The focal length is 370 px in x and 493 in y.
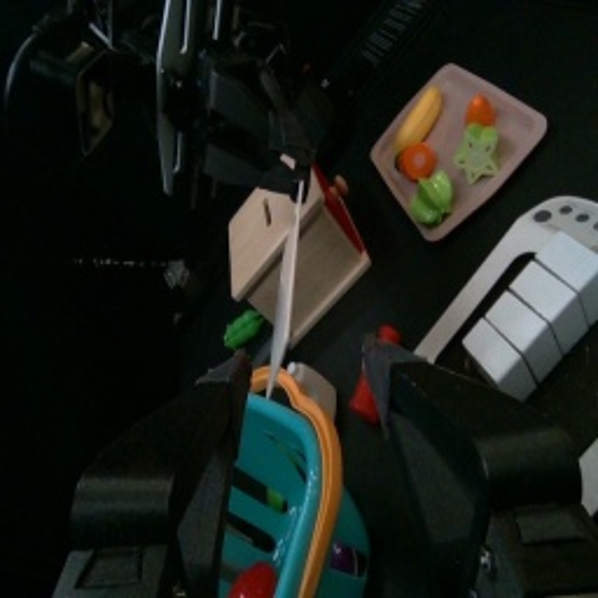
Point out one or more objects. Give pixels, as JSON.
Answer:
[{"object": "basket", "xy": [297, 456]}, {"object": "blade", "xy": [283, 281]}]

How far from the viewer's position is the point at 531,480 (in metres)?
0.071

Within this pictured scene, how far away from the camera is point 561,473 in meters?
0.071

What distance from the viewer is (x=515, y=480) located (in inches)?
2.78

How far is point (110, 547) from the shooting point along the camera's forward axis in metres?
0.069

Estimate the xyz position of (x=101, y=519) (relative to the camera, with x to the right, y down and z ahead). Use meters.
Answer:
(-0.038, 0.031, 0.069)

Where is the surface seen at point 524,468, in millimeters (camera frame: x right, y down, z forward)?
(44, 25, 71)

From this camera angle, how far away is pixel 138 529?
69 mm

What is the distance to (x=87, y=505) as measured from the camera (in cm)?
6.9

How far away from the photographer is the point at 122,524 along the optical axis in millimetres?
69

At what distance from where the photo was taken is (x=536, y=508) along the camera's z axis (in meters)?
0.071
